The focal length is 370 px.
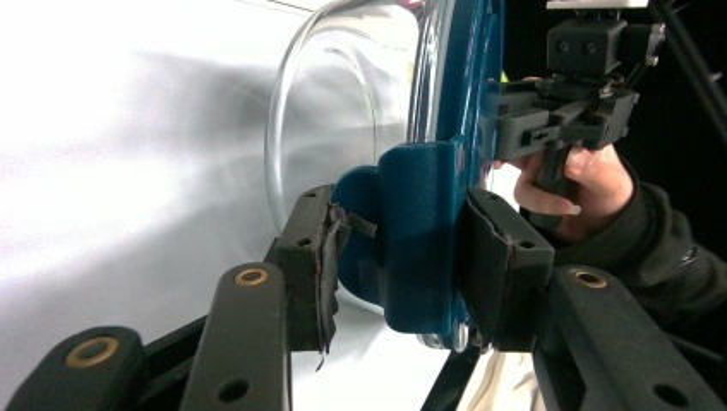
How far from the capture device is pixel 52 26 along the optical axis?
133 millimetres

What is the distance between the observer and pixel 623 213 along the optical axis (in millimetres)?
288

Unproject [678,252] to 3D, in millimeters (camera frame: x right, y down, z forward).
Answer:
(257, 38, 301)

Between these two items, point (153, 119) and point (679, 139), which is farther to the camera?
point (679, 139)

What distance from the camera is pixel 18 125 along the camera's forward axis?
0.11 m

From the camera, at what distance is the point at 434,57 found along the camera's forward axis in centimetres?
10.4

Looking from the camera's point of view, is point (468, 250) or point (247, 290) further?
point (468, 250)

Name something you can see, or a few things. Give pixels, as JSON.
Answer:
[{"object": "clear glass bowl", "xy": [343, 103]}]

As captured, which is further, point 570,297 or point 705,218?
point 705,218

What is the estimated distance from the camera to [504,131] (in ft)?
0.64

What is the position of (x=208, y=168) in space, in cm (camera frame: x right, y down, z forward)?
(-6.5, -1.6, 15.6)

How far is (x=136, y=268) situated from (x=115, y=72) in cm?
8.0

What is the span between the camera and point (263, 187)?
0.573ft

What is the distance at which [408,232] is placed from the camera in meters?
0.09

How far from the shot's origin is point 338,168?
227 mm

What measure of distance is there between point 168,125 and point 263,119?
0.173ft

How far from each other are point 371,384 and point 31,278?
13.2cm

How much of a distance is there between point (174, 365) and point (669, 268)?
0.37 metres
